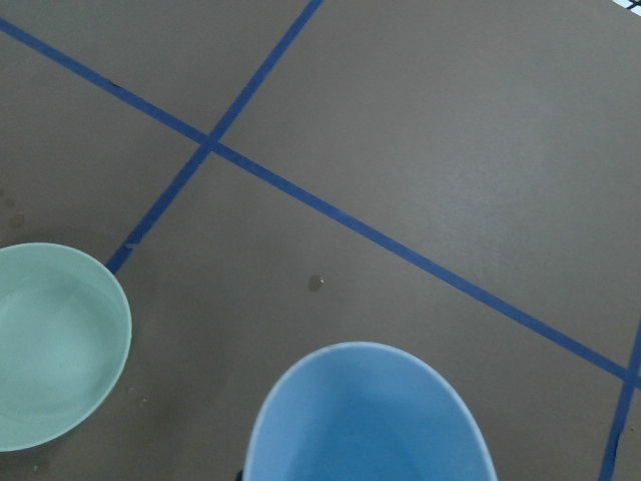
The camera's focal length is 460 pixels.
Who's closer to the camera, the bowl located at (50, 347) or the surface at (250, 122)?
bowl located at (50, 347)
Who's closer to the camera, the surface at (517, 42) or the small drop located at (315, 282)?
small drop located at (315, 282)
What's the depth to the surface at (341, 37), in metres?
0.439
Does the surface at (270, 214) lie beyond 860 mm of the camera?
No
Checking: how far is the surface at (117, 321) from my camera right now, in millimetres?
310
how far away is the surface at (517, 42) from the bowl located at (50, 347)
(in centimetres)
49.6
